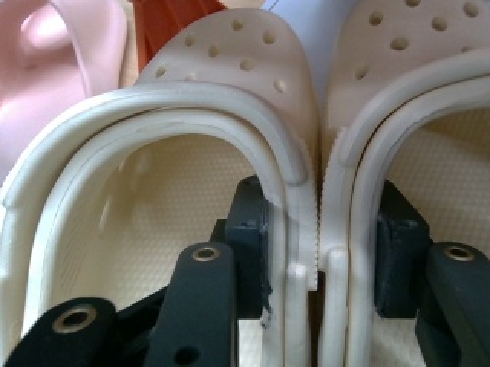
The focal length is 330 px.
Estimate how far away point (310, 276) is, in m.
0.084
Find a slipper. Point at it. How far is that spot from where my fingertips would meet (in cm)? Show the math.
Where the fingertips would meet: at (312, 202), depth ≈ 11.2 cm
Slipper: at (156, 196), depth ≈ 15.6 cm
Forward = object depth - fingertip depth = 15.6 - 11.2 = 4.4 cm
Right of the fingertips ≈ -6.9 cm
Down from the fingertips ≈ 0.0 cm
Straight-line distance = sqrt(forward^2 + right^2 + down^2) = sqrt(4.4^2 + (-6.9)^2 + 0.0^2) = 8.2 cm
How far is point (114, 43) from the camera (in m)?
0.304
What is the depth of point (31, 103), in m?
0.255
